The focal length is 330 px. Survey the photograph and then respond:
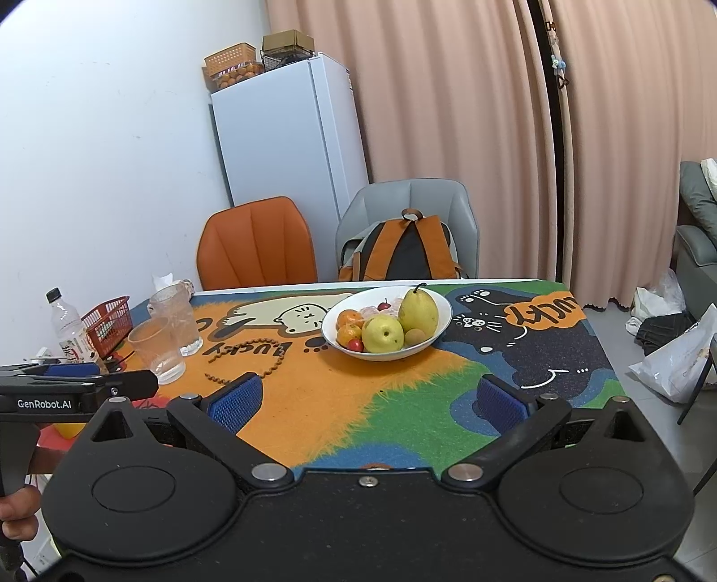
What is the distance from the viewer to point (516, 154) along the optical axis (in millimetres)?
1455

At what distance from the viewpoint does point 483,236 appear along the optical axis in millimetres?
1686

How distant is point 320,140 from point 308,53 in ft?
1.499

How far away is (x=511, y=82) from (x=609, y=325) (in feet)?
4.644

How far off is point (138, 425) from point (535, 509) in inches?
3.52

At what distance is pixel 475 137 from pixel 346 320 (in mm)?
1353

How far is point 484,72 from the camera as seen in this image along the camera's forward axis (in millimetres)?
1296

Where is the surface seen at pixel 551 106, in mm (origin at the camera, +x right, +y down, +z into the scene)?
(913, -939, 1285)

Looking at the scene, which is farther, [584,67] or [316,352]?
[584,67]

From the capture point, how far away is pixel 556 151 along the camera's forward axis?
1387 millimetres

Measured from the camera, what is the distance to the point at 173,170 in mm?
1058

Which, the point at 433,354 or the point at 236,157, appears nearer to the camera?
the point at 433,354

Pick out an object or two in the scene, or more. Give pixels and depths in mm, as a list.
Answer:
- red cherry-like fruit (356, 344): 476 mm
- small brown fruit (412, 336): 459 mm
- white bowl (443, 308): 525 mm
- yellow apple (382, 335): 445 mm
- pear (418, 310): 466 mm

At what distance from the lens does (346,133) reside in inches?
51.55

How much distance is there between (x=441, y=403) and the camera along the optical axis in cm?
39.1

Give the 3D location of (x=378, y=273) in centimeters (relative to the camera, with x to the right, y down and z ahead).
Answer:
(2.8, -5.9, 94.3)

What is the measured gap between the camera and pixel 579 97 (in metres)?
1.175

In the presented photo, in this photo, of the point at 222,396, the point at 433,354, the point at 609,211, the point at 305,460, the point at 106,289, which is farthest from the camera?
the point at 609,211
